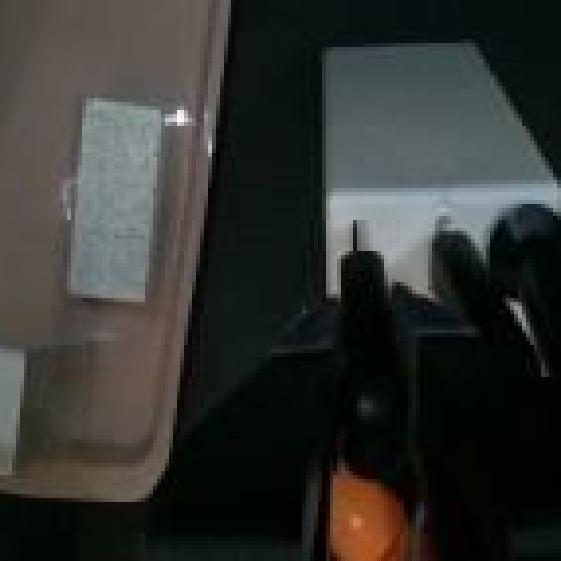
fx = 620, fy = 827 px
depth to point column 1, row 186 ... 33 cm
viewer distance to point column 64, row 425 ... 29 cm
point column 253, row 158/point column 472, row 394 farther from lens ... Point column 253, row 158
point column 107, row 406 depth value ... 32 cm
